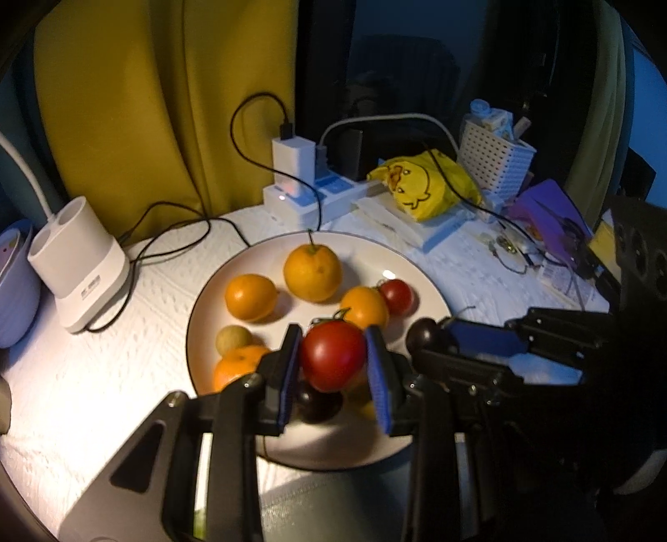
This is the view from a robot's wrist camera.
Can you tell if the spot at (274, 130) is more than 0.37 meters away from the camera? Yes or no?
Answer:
no
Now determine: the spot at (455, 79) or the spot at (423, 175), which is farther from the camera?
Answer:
the spot at (455, 79)
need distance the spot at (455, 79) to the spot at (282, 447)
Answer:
0.669 meters
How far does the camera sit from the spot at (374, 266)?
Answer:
0.210 meters
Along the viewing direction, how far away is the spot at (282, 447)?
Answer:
0.111 meters
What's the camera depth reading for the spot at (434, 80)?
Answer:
0.379 meters
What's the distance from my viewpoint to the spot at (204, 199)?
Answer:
0.262 meters
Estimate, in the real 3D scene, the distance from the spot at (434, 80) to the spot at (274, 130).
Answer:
0.386 meters
